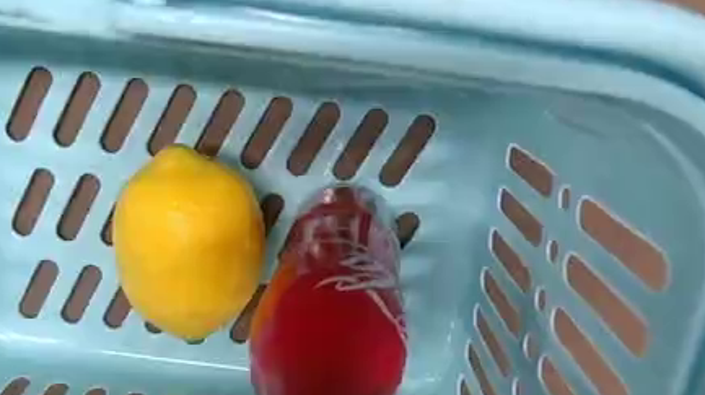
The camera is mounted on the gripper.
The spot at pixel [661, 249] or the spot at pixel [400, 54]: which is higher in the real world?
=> the spot at pixel [400, 54]
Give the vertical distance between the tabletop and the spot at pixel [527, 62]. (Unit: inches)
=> 7.0 in
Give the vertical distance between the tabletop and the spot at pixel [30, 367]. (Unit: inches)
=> 0.7 in
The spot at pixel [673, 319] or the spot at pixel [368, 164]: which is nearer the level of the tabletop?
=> the spot at pixel [368, 164]
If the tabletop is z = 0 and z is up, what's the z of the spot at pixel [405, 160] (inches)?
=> 0.0 in
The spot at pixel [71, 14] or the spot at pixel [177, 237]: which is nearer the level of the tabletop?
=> the spot at pixel [177, 237]
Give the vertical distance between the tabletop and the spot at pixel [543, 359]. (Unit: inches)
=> 3.8 in
